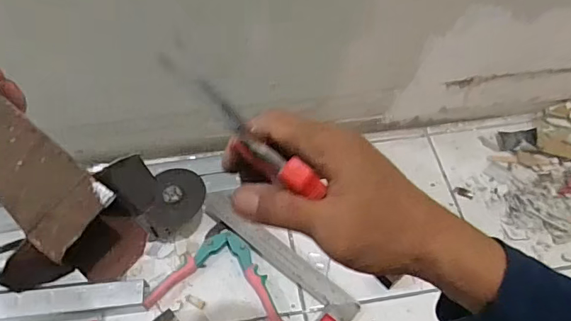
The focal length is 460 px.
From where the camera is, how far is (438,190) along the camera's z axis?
0.856 m

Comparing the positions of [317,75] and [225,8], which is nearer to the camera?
[225,8]

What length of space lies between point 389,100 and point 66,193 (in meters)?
0.698

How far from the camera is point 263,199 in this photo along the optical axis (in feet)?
0.818

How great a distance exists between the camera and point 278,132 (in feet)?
0.901

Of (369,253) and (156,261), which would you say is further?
(156,261)

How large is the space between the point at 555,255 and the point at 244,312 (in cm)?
53.3

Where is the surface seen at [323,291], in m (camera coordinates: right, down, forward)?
(0.060, 0.204, 0.721)

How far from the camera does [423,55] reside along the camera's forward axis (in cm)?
77.1

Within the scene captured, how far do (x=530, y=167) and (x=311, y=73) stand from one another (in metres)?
0.465

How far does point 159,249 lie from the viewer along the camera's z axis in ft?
2.511

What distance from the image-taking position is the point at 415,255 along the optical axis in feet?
0.808

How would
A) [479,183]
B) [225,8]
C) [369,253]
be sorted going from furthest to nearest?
[479,183]
[225,8]
[369,253]

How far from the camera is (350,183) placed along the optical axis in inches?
9.72

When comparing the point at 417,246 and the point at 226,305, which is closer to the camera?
the point at 417,246

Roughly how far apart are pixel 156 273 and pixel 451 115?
61.7 cm

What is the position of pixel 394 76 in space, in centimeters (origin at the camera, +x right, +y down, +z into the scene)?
(18.7, -14.3, 78.7)

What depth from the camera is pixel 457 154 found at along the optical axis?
0.900 m

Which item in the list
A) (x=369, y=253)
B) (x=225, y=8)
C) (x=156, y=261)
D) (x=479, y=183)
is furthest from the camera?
(x=479, y=183)

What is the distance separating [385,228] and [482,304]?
75 millimetres

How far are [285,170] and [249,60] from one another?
50.4 cm

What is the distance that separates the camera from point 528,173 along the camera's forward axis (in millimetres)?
864

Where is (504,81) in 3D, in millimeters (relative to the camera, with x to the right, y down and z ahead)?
(410, -147, 863)
